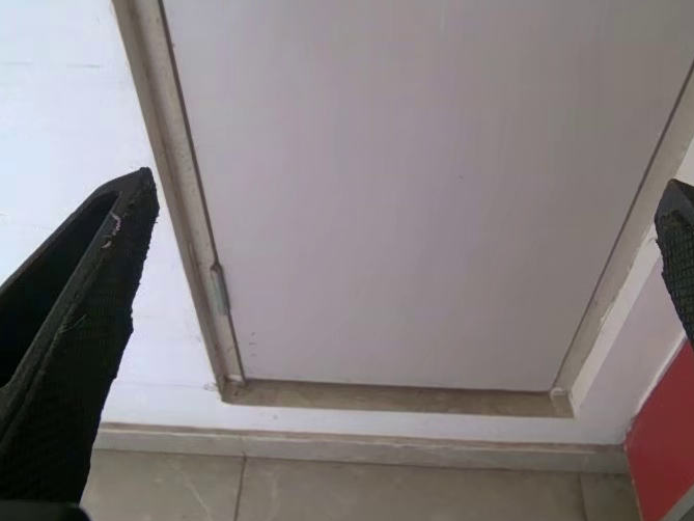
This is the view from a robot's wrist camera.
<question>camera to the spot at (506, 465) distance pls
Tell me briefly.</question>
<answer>Around 120 cm.</answer>
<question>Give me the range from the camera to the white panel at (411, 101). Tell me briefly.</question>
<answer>Estimated at 68 cm.</answer>
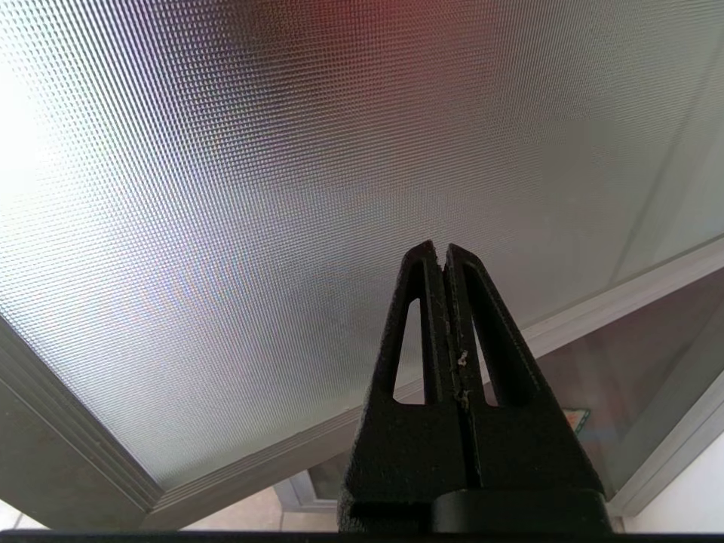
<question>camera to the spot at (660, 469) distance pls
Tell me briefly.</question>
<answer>Around 75 cm.</answer>
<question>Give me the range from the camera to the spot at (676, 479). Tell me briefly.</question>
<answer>Estimated at 76 cm.</answer>
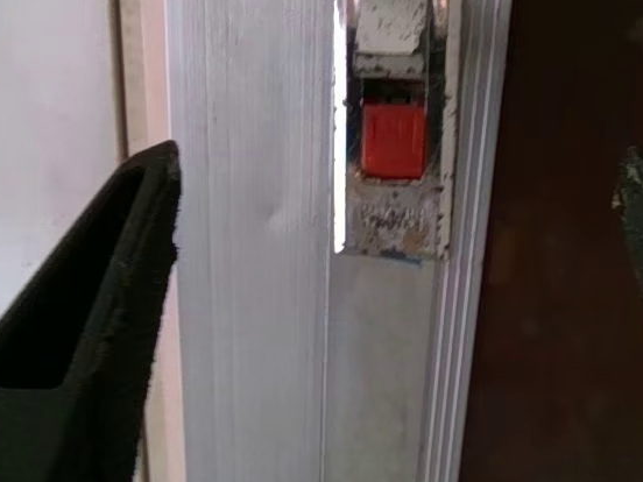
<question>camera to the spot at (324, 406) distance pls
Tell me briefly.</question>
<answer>Around 19 cm.</answer>
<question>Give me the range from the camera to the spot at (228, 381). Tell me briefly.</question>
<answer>Estimated at 20 cm.</answer>
